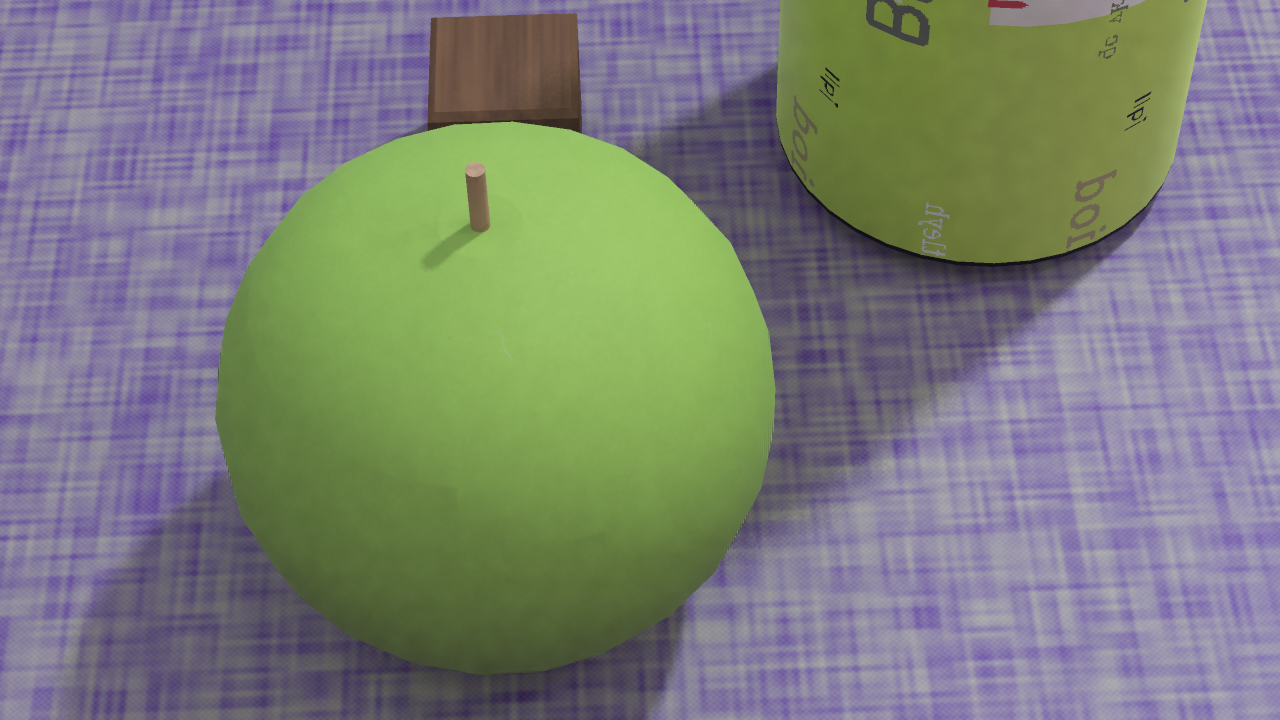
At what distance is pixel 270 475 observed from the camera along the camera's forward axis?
0.325 m

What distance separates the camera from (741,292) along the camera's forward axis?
1.109 ft

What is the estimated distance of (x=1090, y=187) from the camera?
1.292 ft

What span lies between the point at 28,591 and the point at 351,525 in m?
0.076

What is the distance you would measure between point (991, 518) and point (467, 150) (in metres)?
0.101

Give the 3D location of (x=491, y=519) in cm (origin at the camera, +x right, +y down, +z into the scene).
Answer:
(-1.8, 2.0, 31.5)

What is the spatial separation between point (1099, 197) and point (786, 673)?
93mm

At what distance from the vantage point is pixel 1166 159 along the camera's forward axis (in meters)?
0.408

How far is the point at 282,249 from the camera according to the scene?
33.3 centimetres

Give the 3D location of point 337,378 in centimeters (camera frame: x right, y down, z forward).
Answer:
(-3.7, 0.2, 31.7)

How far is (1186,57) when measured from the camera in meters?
0.389

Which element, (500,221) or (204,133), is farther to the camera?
(204,133)

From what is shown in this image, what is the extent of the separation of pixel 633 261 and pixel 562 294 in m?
0.012

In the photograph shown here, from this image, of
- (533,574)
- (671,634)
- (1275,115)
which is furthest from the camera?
(1275,115)

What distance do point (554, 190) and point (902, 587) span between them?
85 mm

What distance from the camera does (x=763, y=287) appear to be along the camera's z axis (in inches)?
16.02

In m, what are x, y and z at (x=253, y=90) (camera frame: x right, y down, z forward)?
(-0.066, -0.046, 0.437)

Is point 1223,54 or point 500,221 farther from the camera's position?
point 1223,54

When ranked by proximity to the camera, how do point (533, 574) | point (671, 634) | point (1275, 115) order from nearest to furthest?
point (533, 574) → point (671, 634) → point (1275, 115)

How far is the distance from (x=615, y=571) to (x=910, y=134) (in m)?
0.097

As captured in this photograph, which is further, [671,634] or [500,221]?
[671,634]

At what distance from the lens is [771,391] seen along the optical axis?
342 mm

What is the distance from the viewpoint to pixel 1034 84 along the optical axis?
1.222 ft
